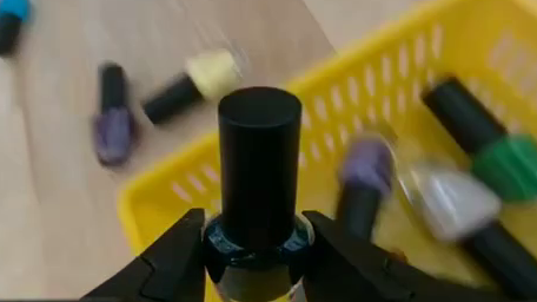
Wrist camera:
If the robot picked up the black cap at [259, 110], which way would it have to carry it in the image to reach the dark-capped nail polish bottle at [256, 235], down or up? Down
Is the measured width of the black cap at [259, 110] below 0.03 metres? Yes
